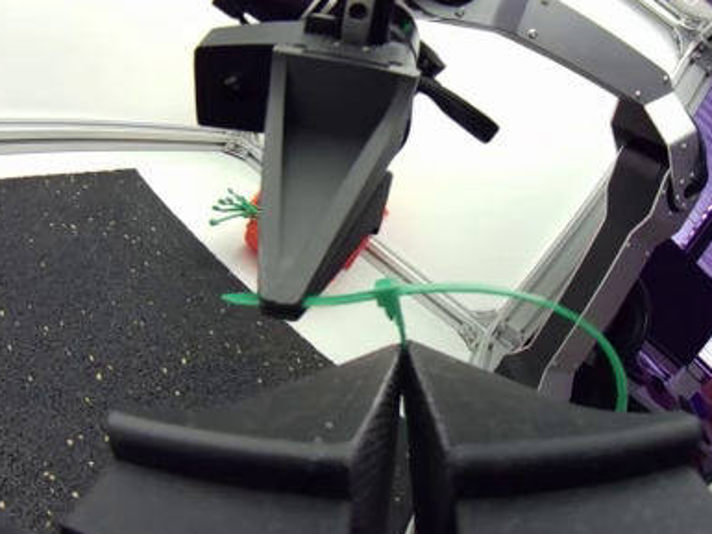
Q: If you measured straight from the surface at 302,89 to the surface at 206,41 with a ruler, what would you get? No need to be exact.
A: about 68 millimetres
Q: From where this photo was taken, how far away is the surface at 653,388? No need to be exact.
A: about 1375 millimetres
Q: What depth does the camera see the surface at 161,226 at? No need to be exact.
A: about 520 millimetres
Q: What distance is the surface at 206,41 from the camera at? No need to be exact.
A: about 157 millimetres
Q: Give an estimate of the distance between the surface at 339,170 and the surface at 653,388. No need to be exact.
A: about 1837 millimetres
